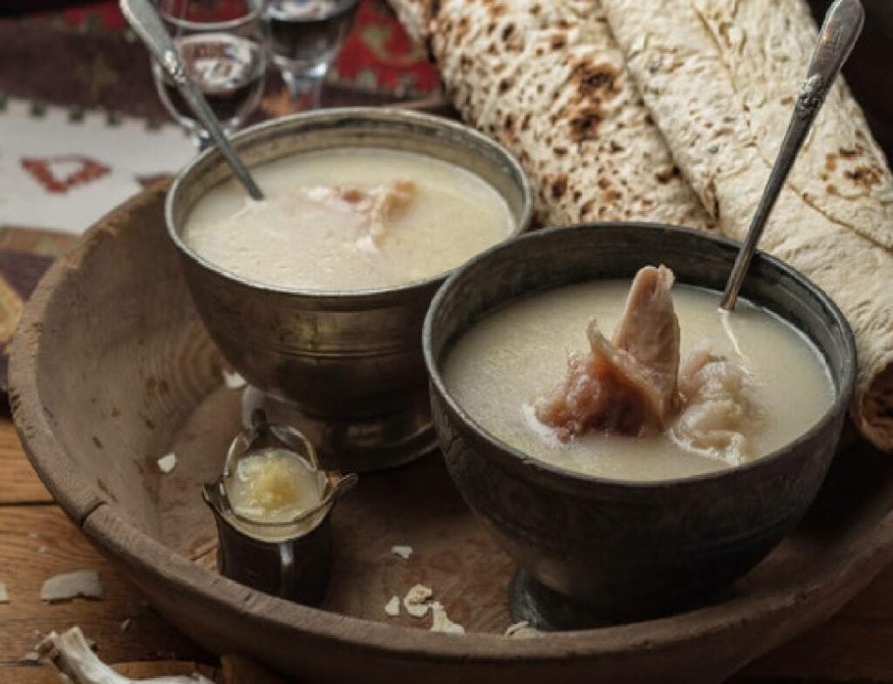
Can you estimate how wide the dark metal bowl at (630, 517) actually is? Answer in centimeters. Just the number.
13

Can you estimate how wide the bowl of soup at (634, 413) actually is? Answer in centimeters. Just the number.
14

how long is the bowl rim at (632, 485) actually, not in the image
Answer in centimeters. Just the number.
13

How far away from the viewer does the bowl of soup at (634, 413) sit? Answer in centimeters. Just the number.
71

What's the distance to the chunk of meat in soup at (623, 369) from the camera position? Answer in centimeters. Just the number.
71

How far off is the bowl of soup at (634, 413) from the dark metal bowl at (630, 517)? Answer in centimeters. Just the number.
5

